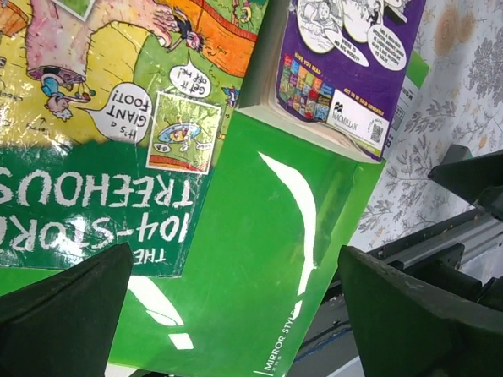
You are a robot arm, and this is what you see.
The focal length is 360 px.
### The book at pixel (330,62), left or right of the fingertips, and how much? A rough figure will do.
Measured left/right from the fingertips, the book at pixel (330,62) sits 6 cm to the right.

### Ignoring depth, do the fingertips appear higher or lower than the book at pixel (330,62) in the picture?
The fingertips are lower in the picture.

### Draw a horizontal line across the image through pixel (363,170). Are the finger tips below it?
Yes.

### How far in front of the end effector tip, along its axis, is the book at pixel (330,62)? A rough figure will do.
In the gripper's forward direction, the gap from the tips to the book at pixel (330,62) measures 14 cm.

